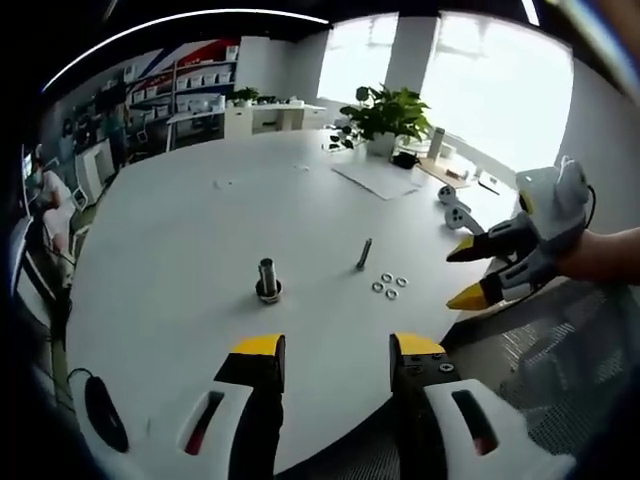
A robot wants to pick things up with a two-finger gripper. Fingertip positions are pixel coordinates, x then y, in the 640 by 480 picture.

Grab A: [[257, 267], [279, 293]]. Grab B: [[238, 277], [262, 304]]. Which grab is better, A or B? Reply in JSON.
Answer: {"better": "A", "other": "misses"}

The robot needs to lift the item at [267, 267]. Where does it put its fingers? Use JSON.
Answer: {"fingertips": [[253, 280], [284, 279]]}

